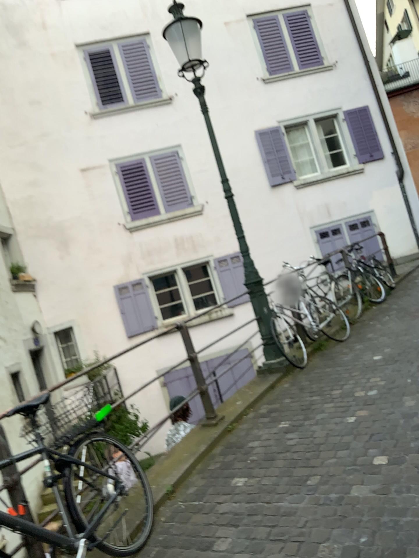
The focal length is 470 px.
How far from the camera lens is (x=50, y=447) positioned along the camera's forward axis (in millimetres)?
2480

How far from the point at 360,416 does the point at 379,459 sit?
0.68m

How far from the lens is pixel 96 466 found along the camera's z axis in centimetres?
269

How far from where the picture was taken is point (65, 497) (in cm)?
236

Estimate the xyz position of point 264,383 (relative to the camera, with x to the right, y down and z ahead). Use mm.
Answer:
(568, 1123, 4945)

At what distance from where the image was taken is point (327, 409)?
377 cm

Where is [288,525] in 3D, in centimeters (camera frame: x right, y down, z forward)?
(41, 129, 244)

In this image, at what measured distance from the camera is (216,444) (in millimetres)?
3721

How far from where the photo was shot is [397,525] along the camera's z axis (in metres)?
2.21

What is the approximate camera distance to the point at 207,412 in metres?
4.24

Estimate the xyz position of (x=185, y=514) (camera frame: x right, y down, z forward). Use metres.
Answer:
(-0.15, 1.44, 2.84)

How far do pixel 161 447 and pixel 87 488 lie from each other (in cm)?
139

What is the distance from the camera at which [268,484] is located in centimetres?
289

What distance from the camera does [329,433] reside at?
10.9 feet
